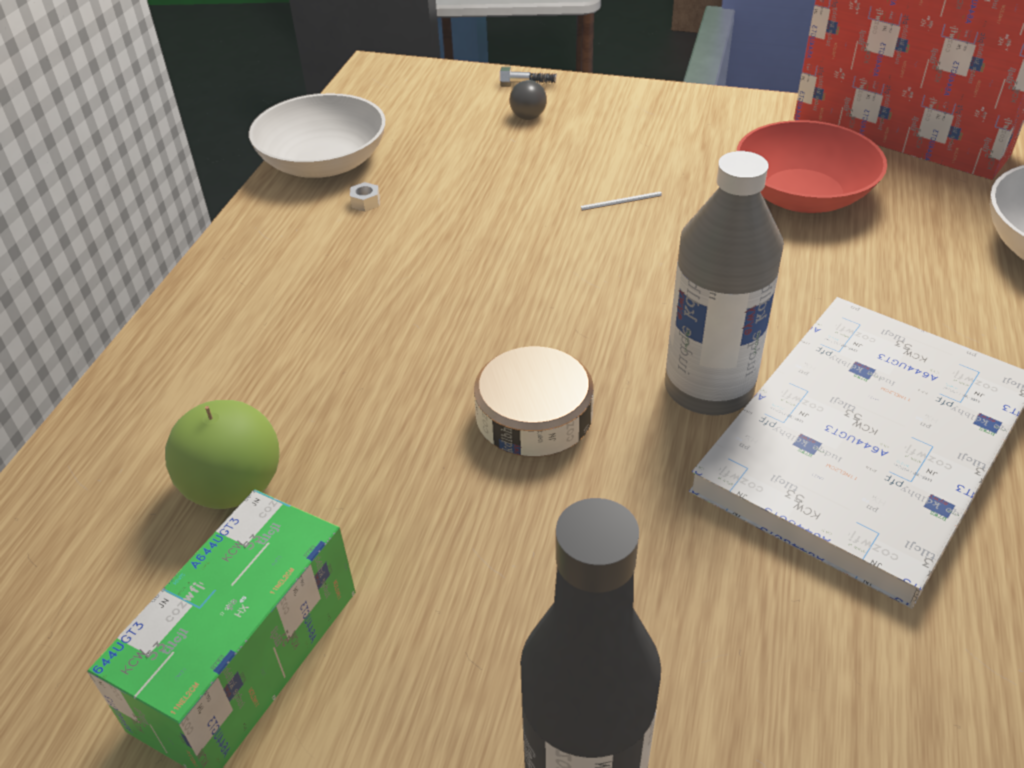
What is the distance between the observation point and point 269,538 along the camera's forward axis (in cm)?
55.7

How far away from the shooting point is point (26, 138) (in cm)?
104.5

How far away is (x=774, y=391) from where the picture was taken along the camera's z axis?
27.46 inches

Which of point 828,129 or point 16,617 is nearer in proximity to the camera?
point 16,617

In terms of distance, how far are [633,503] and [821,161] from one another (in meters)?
0.459

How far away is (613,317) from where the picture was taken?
31.25 inches

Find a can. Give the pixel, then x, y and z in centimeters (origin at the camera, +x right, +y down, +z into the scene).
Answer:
(534, 401), at (1.6, 1.2, 67.7)

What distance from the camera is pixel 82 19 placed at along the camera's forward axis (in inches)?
43.26

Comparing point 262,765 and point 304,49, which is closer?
point 262,765

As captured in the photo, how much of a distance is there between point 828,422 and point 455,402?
0.874ft

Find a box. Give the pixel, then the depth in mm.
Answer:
(227, 632), 514 mm

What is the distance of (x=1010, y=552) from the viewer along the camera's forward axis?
61.7 cm

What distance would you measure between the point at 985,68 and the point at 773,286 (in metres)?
0.395

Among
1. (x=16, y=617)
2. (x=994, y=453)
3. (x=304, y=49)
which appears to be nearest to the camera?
(x=16, y=617)

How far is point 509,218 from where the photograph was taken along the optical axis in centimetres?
90.0

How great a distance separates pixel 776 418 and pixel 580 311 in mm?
195

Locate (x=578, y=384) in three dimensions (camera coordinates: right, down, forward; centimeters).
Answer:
(4.7, 0.0, 68.8)

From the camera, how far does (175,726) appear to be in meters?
0.485

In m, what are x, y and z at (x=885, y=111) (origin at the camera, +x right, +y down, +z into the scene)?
(0.362, -0.264, 0.947)
